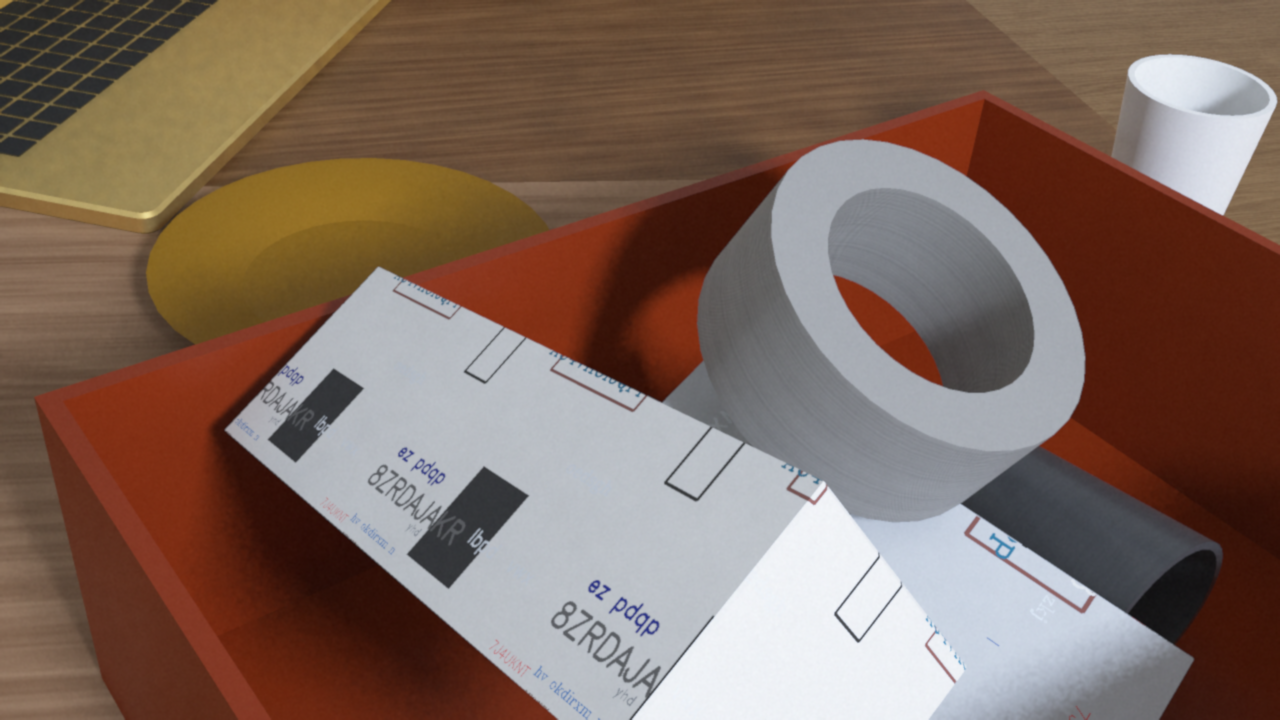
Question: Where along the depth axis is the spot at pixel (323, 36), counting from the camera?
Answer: Approx. 33.7 inches

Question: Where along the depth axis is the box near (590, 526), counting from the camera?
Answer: Approx. 12.0 inches

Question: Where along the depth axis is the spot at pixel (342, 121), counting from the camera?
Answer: Approx. 31.4 inches

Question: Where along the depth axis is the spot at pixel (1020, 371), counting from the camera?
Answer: Approx. 17.3 inches

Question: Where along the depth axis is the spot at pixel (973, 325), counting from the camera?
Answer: Approx. 18.7 inches

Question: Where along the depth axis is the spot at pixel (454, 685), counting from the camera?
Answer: Approx. 18.7 inches

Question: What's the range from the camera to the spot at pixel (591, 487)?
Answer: Approx. 12.3 inches

